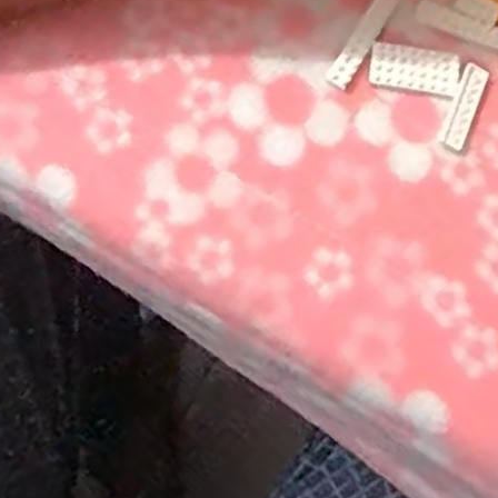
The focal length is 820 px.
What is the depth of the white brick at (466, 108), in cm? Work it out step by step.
Edge pixels: (477, 65), (448, 151)
True span ≈ 3.2 cm
Span in pixels = √((477 - 448)² + (151 - 65)²) = 91 px
Distance = focal length × true span / span in pixels = 820 × 3.2 / 91 = 28.8 cm
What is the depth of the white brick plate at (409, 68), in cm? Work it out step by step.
Edge pixels: (369, 62), (460, 78)
True span ≈ 3.3 cm
Span in pixels = √((460 - 369)² + (78 - 62)²) = 92 px
Distance = focal length × true span / span in pixels = 820 × 3.3 / 92 = 29.4 cm
